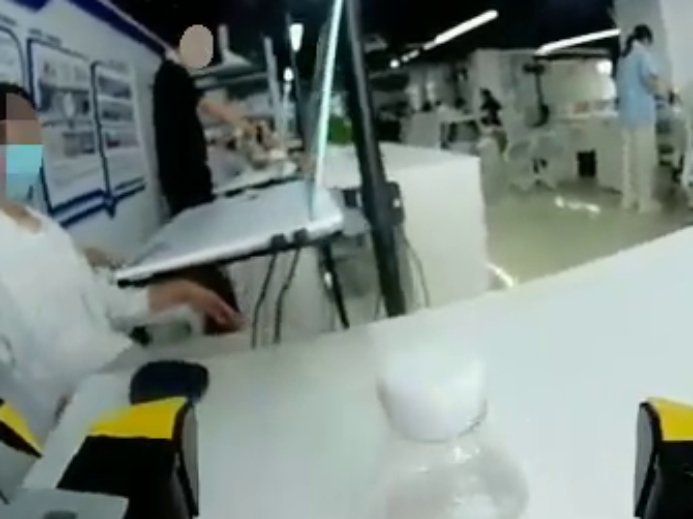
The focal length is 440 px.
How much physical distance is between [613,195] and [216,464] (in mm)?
4234

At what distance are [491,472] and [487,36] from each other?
5416mm

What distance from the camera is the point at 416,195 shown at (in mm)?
1895

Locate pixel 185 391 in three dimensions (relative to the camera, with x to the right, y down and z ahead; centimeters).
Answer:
(-17.5, 14.4, 43.5)

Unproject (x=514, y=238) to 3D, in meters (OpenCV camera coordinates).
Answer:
(1.214, -0.138, 3.023)

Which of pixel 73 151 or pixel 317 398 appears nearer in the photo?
pixel 317 398

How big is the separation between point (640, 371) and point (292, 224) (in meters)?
0.379

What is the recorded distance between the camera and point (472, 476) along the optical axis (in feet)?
0.419

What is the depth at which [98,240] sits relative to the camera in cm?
301.4

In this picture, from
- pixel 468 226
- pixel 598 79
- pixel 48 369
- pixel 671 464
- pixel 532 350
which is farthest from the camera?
pixel 598 79

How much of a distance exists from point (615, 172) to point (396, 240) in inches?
152.42

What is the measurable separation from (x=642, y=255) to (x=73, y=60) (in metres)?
3.719

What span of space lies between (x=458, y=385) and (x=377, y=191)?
490mm

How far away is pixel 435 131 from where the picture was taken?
463.4 centimetres

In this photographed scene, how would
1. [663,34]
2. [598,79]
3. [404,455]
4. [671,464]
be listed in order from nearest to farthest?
[671,464], [404,455], [663,34], [598,79]

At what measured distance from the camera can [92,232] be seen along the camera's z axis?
292.9 centimetres

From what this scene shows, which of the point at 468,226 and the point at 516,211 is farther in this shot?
the point at 516,211

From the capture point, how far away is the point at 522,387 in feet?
1.197

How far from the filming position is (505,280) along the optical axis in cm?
240.6

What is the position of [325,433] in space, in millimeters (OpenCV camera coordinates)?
(-22, 153, 365)

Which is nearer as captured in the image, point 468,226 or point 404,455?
point 404,455

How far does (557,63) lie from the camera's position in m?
4.143

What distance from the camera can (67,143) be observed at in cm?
265.4
